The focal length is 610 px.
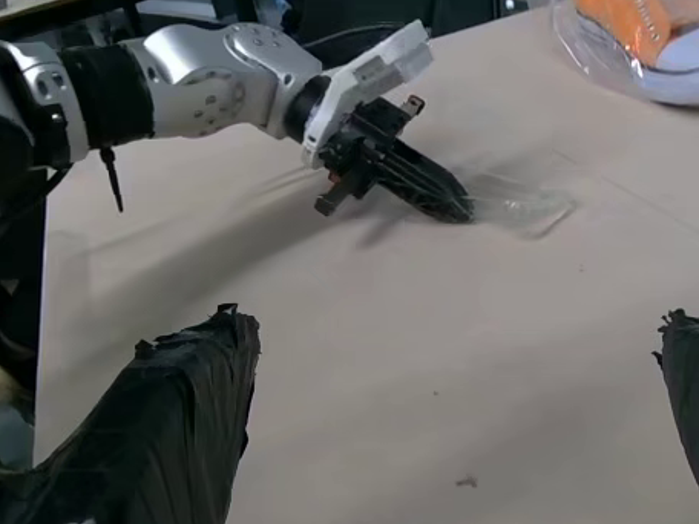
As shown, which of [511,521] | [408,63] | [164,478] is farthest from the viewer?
[408,63]

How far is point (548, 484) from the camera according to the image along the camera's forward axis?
0.741 ft

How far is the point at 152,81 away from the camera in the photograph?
346 mm

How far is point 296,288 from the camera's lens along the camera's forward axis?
14.28 inches

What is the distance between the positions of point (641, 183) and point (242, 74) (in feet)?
0.863

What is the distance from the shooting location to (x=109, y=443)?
0.209ft

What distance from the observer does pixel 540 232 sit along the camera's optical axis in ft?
1.185

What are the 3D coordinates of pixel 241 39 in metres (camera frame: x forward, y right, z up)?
(0.380, -0.065, 0.136)

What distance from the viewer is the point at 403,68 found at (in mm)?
375

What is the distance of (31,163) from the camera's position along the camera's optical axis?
314 millimetres

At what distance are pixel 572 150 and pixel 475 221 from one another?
0.117 m

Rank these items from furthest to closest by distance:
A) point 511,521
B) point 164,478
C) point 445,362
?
point 445,362 → point 511,521 → point 164,478

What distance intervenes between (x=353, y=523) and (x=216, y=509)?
0.168 metres

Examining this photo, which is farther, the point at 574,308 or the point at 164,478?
the point at 574,308

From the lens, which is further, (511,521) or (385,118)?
(385,118)

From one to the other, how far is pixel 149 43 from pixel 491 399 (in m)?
0.273

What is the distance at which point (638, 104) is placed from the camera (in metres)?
0.487

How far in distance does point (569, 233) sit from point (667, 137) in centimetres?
15.1

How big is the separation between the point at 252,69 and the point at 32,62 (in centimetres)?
11.6

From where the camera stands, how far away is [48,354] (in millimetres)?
364

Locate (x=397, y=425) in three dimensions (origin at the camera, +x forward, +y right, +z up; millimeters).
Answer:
(265, 22, -73)

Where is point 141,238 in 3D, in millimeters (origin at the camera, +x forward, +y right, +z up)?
(449, -148, 17)
